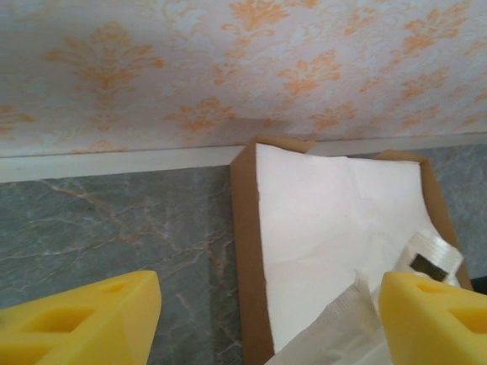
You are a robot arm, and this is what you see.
(1) Find the distance between the brown cardboard carrier and the camera. In centimetres, please.
Solution: 22.6 centimetres
(2) Report the horizontal and vertical correction that brings the gripper in line with the brown cardboard carrier. In centimetres, please.
Solution: Left: 0.8 centimetres, down: 13.4 centimetres
